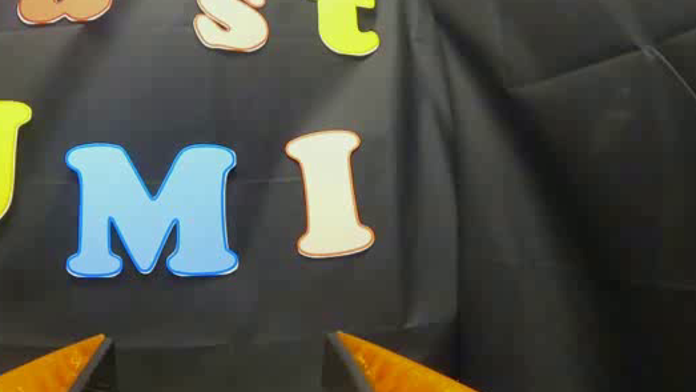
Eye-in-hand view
### The spot at <458, 366> is how far from the spot at <133, 299>, in cm?
72 cm

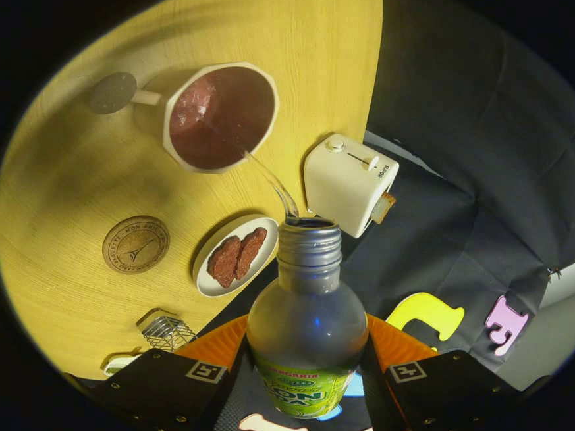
### The bottle @ <307, 314> is how far from the plate @ <207, 282>, in cm?
34 cm

